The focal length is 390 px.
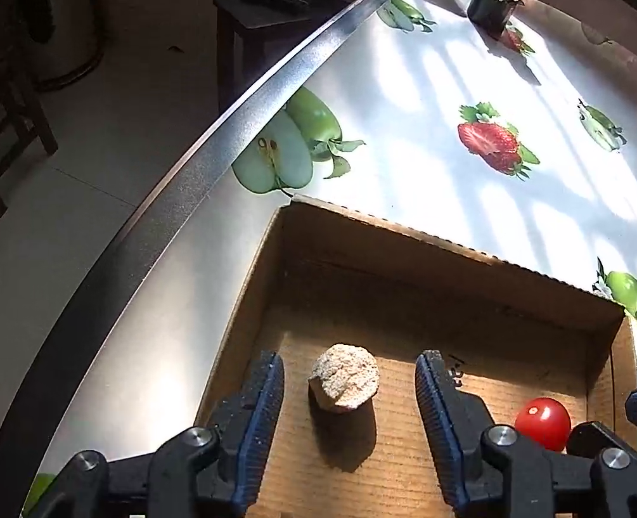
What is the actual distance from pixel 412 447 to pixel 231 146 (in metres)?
0.20

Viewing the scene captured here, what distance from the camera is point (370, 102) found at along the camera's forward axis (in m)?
0.28

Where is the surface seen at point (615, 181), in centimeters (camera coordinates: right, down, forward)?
(28.6, -7.6, 29.2)

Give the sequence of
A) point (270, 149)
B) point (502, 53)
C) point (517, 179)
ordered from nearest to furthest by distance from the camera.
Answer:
point (270, 149)
point (517, 179)
point (502, 53)

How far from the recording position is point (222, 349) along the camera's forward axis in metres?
0.14

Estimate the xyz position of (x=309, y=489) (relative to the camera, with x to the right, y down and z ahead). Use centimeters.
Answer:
(-0.5, 9.8, 14.5)

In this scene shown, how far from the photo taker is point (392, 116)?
0.905 feet

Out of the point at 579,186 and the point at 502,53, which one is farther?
the point at 502,53

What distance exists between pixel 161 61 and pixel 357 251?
5.588 feet

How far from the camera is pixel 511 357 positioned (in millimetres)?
187

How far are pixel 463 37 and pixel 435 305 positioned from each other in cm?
35.7

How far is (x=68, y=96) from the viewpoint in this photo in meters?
1.30

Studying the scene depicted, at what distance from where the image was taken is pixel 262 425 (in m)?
0.09

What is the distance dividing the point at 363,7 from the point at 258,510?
0.43 m

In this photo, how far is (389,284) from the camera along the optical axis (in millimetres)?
199

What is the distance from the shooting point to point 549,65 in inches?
15.60

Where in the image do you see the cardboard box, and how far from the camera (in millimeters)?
[448, 250], 174 millimeters

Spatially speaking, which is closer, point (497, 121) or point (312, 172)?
point (312, 172)
